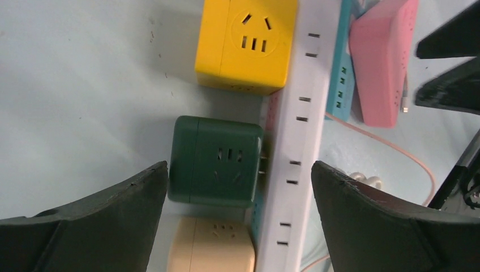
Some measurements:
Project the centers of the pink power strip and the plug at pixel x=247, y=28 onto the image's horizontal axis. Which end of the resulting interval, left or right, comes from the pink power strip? right
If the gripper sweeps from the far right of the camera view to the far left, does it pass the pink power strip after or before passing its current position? before
